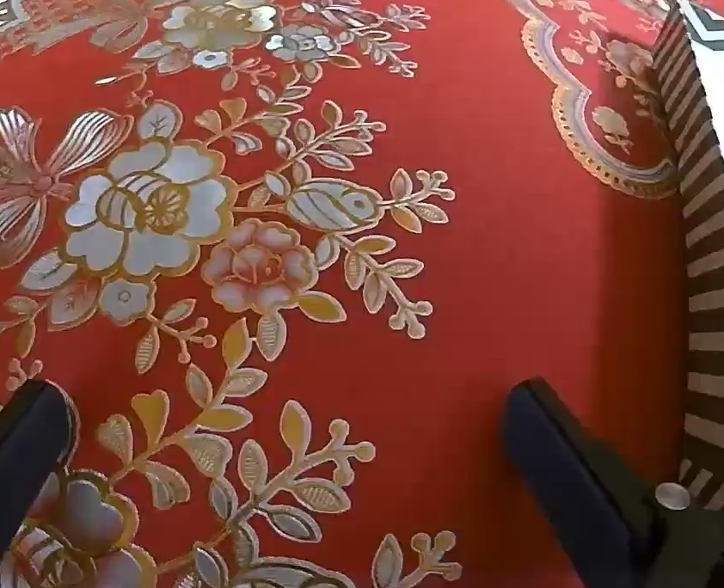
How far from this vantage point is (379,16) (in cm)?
20.0

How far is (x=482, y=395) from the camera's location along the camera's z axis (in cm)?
12.3

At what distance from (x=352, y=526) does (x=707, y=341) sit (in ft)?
0.332

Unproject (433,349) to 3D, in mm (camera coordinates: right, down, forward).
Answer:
(17, 14, 127)

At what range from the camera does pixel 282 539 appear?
101 mm

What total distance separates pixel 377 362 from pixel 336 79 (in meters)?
0.105

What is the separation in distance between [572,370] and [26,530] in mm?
135

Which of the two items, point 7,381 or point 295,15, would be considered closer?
point 7,381

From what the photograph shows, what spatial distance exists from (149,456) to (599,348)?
4.52 inches

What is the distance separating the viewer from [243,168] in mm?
149

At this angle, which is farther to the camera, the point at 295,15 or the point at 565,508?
the point at 295,15

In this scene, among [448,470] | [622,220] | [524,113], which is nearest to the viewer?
[448,470]

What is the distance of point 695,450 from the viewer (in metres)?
0.111

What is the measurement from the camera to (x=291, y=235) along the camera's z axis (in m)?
0.139

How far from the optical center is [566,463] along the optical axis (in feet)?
0.288

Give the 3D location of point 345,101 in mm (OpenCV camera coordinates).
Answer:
(-5, -64, 169)

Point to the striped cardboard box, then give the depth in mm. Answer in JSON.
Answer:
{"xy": [715, 260], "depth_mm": 124}

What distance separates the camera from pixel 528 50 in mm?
201
